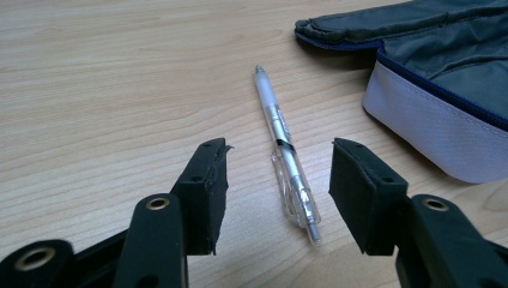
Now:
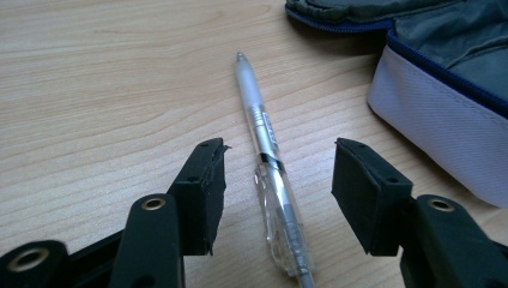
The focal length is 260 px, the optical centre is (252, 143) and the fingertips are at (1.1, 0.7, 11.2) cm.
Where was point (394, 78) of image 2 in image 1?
[384, 86]
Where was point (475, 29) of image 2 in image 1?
[452, 49]
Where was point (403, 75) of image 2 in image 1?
[391, 83]
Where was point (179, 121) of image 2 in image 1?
[211, 117]
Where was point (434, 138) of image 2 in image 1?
[413, 129]
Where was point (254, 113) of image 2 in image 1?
[271, 110]
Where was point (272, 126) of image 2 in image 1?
[285, 121]
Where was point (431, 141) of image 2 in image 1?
[412, 131]
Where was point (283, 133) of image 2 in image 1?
[293, 128]
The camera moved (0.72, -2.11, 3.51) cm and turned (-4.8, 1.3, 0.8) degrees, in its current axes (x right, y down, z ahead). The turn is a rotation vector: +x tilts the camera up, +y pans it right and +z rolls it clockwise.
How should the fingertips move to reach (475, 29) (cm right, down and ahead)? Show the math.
Match in image 1: (452, 49)
Lens distortion: small
Corrected for the turn = (452, 49) rotated by (4.8, -1.3, -0.8) degrees = (448, 23)
Disparity in x = 448 - 475 = -27 px
Pixels from centre = 448 - 252 = 196 px
Depth = (focal length * move right - pixels from centre * move ahead) / disparity = (260 * 0.72 - 196 * 3.51) / (-27) = (187.2 - 687.96) / (-27) = -500.76 / (-27) = 18.5 cm
Right of the camera = (x - centre x) * depth / focal length = (475 - 252) * 18.5 / 260 = 15.9 cm
Down from the camera = (y - centre y) * depth / focal length = (29 - 143) * 18.5 / 260 = -8.1 cm
Offset = (right, down, depth) - fingertips = (15.9, -8.1, 18.5) - (1.1, 0.7, 11.2) = (14.8, -8.8, 7.3) cm
Is that point where the fingertips would close? no
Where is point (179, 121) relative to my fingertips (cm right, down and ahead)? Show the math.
Match in image 1: (211, 117)
Lens distortion: small
Corrected for the turn = (211, 117) rotated by (4.8, -1.3, -0.8) degrees = (204, 95)
Disparity in y = 95 - 121 = -26 px
Pixels from centre = 95 - 143 = -48 px
Depth = (focal length * move down - pixels from centre * move ahead) / disparity = (260 * (-2.11) - (-48) * 3.51) / (-26) = (-548.6 - (-168.48)) / (-26) = -380.12 / (-26) = 14.6 cm
Right of the camera = (x - centre x) * depth / focal length = (179 - 252) * 14.6 / 260 = -4.1 cm
Down from the camera = (y - centre y) * depth / focal length = (121 - 143) * 14.6 / 260 = -1.2 cm
Offset = (right, down, depth) - fingertips = (-4.1, -1.2, 14.6) - (1.1, 0.7, 11.2) = (-5.2, -1.9, 3.4) cm
Is that point where the fingertips would close? no
